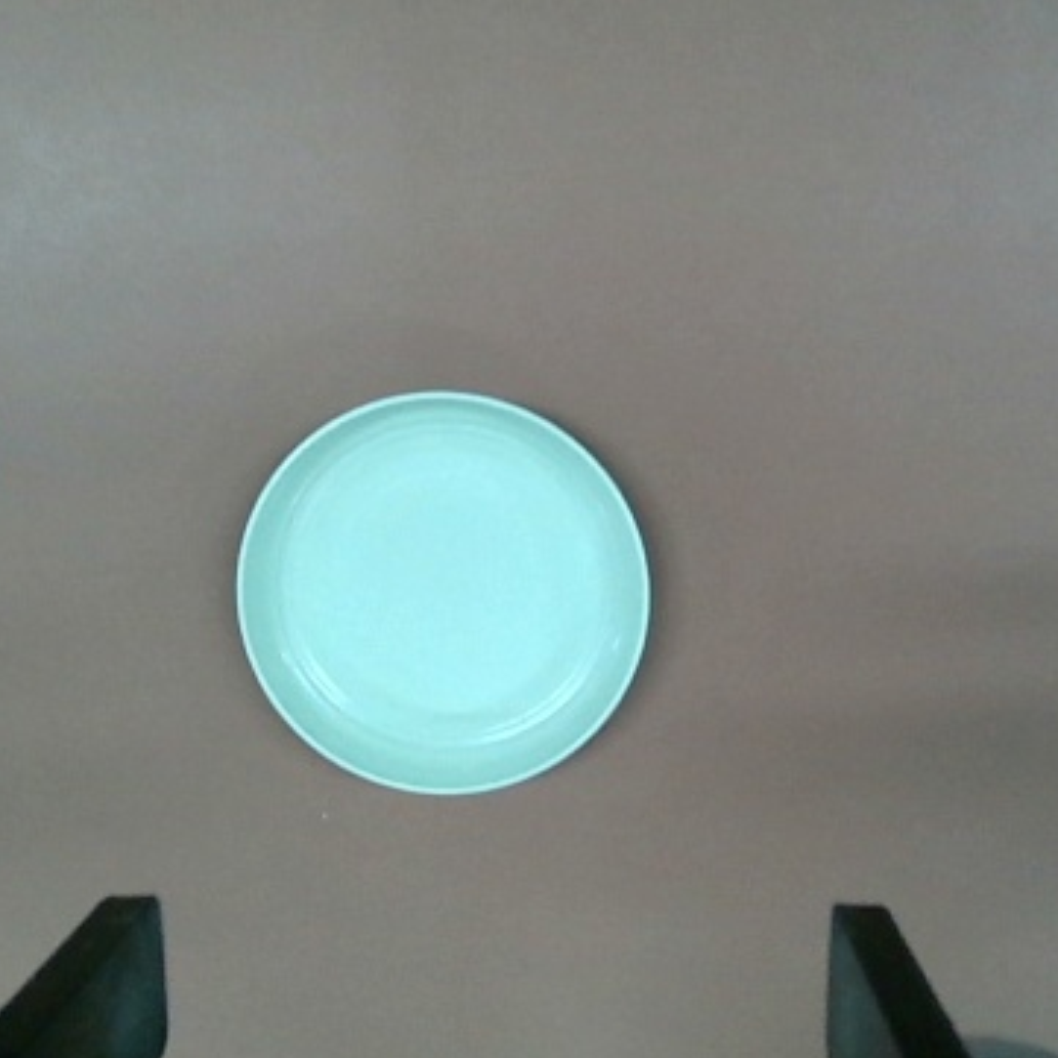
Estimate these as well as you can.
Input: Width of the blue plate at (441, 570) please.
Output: 19.9 centimeters
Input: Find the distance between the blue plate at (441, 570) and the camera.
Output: 56.4 centimeters
